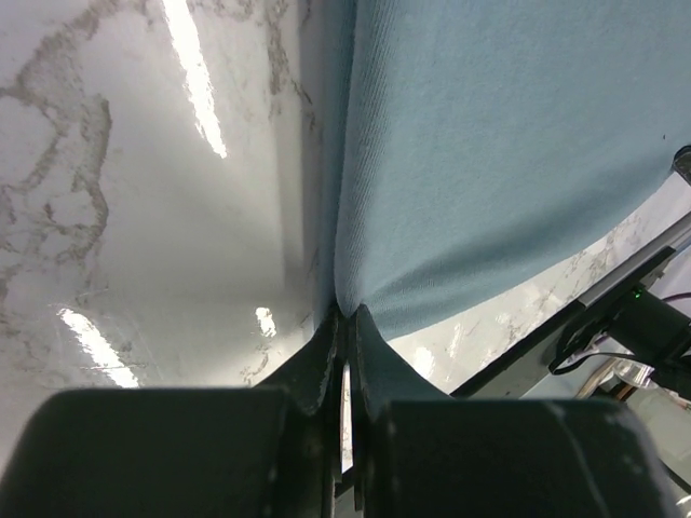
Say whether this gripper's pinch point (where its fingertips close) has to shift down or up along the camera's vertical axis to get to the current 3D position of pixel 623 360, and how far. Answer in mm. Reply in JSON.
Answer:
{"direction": "down", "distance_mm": 96}

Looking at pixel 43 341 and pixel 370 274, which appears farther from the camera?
pixel 370 274

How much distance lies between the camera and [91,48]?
0.222ft

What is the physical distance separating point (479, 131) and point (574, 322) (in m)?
0.34

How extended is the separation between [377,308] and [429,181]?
0.171 ft

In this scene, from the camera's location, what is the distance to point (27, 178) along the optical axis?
7.3 cm

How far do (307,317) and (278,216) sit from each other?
0.154ft

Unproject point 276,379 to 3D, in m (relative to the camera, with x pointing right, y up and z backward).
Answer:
(-0.015, -0.023, -0.084)

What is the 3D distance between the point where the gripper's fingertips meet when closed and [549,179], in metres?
0.11

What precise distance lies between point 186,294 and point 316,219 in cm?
4.1

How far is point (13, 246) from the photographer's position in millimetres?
78

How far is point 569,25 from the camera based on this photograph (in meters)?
0.13

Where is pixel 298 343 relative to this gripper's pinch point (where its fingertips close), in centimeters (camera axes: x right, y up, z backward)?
(-1.8, -1.1, -0.4)

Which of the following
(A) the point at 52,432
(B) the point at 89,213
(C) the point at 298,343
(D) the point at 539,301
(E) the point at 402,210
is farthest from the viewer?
(D) the point at 539,301

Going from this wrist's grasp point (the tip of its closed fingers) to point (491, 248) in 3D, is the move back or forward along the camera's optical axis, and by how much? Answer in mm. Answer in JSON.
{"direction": "forward", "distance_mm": 39}

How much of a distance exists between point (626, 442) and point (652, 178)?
0.959ft

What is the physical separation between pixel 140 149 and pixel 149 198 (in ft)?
0.04

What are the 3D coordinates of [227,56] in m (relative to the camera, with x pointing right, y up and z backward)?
(-0.024, 0.039, -0.081)

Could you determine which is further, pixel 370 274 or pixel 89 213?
pixel 370 274

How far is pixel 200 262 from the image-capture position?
4.18 inches

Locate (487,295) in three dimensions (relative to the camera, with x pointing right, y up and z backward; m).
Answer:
(0.070, -0.018, -0.219)

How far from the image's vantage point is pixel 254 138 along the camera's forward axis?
3.73 inches

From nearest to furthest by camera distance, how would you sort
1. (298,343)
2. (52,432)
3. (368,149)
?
(52,432)
(368,149)
(298,343)

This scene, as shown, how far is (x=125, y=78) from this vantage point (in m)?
0.07

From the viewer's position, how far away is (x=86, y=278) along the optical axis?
9.1 centimetres

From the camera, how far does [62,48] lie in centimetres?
6.6

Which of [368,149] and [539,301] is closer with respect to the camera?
[368,149]
